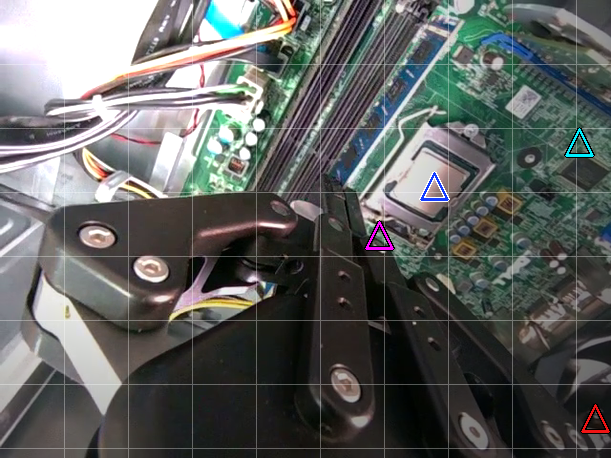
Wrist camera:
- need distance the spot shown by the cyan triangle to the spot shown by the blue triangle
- Between the spot shown by the cyan triangle and the spot shown by the blue triangle, the distance is 74 millimeters.
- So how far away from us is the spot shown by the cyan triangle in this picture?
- The z-distance from the camera to the spot shown by the cyan triangle is 190 millimeters.
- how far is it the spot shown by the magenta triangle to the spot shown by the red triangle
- The segment joining the spot shown by the magenta triangle and the spot shown by the red triangle has a length of 135 millimeters.
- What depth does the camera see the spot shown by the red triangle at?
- The distance from the camera to the spot shown by the red triangle is 174 millimeters.
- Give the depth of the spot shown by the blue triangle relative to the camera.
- The spot shown by the blue triangle sits 204 millimeters from the camera.
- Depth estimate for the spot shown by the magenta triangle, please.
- Relative to the camera, the spot shown by the magenta triangle sits at a depth of 229 millimeters.
